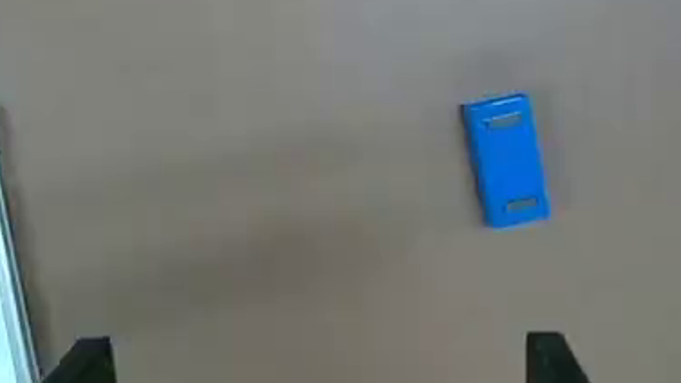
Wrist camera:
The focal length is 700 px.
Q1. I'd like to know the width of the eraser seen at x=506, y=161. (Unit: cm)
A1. 5.7 cm.

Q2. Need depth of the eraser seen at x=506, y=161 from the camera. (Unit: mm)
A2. 588 mm.

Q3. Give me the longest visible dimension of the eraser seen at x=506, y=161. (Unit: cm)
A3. 11.4 cm.

